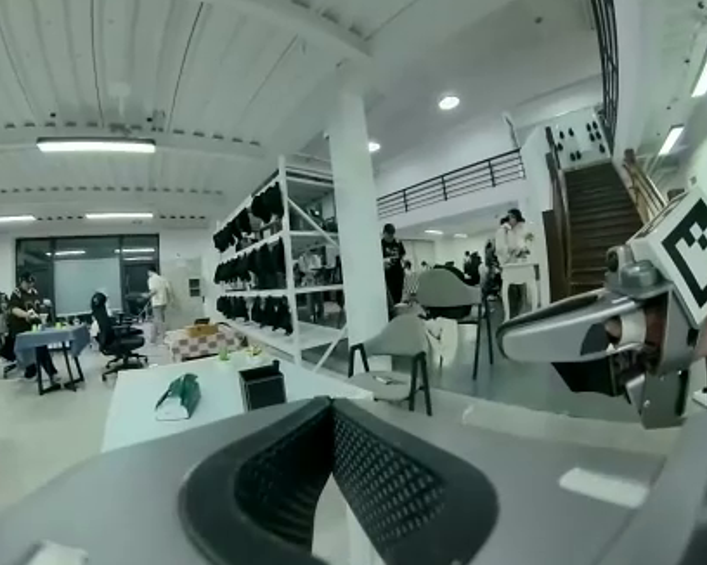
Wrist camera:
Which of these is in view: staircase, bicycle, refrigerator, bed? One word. Staircase
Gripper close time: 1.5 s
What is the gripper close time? The gripper close time is 1.5 s.
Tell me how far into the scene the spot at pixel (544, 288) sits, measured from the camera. ~2.56 m.
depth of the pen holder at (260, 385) ~0.50 m.
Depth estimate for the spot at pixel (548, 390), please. ~1.39 m.
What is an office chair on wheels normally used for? Sitting at a desk
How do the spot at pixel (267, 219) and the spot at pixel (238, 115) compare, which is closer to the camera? The spot at pixel (267, 219).
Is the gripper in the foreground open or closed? I can't tell for sure
